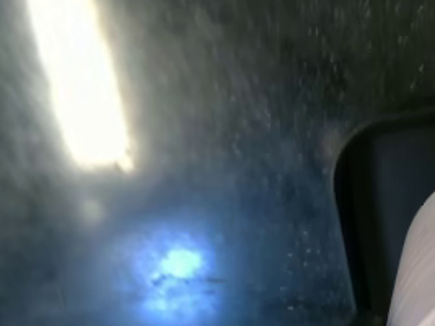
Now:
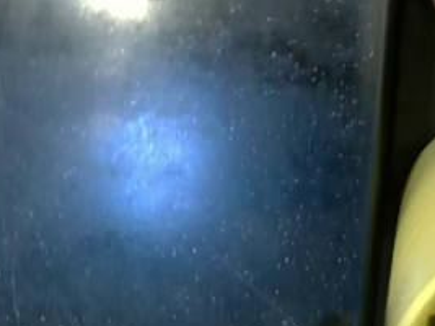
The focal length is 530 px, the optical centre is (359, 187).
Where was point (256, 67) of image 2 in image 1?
[280, 319]
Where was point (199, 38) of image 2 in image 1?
[240, 311]
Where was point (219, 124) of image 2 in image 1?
out of view
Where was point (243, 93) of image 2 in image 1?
out of view
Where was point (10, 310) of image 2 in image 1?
out of view
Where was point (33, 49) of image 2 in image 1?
out of view
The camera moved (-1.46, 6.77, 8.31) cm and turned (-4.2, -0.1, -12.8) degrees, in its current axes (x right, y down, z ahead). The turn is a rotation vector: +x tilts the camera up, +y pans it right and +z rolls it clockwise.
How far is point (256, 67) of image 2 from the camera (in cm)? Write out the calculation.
In image 1: (280, 319)
Lens distortion: small
With the camera's turn undone = (280, 319) rotated by (4.2, 0.1, 12.8) degrees = (259, 258)
Disparity in y = 258 - 67 = 191 px
Pixels from centre = 258 - 187 = 71 px
Depth = (focal length × move down - pixels from centre × move ahead) / disparity = (530 × 6.77 - 71 × 8.31) / 191 = (3588.1 - 590.01) / 191 = 2998.09 / 191 = 15.7 cm
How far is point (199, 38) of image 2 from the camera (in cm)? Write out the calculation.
In image 1: (240, 311)
Lens distortion: small
With the camera's turn undone = (240, 311) rotated by (4.2, 0.1, 12.8) degrees = (223, 242)
Disparity in y = 242 - 38 = 204 px
Pixels from centre = 242 - 187 = 55 px
Depth = (focal length × move down - pixels from centre × move ahead) / disparity = (530 × 6.77 - 55 × 8.31) / 204 = (3588.1 - 457.05) / 204 = 3131.05 / 204 = 15.3 cm
